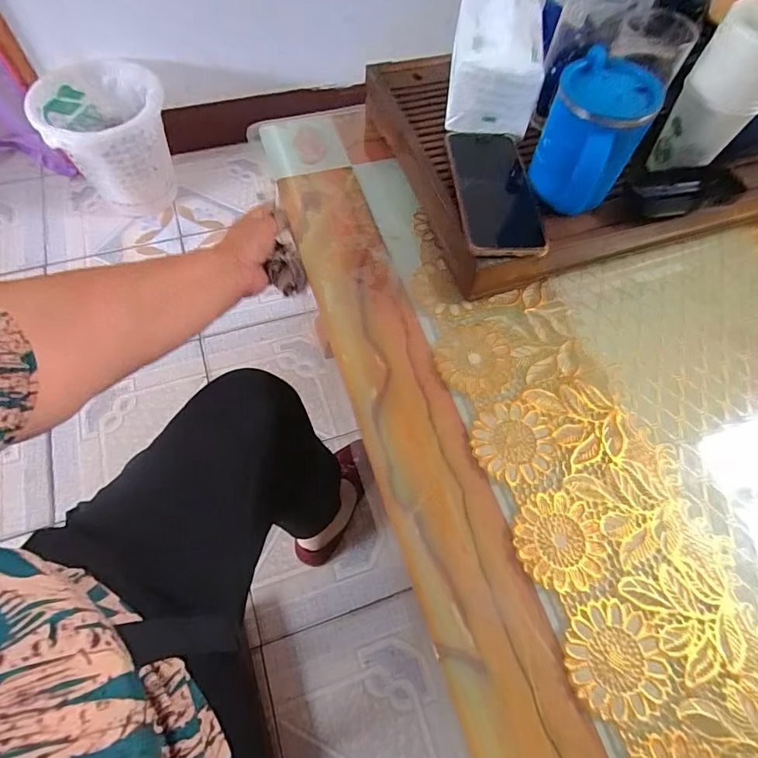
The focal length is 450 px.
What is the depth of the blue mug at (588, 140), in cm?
42.0
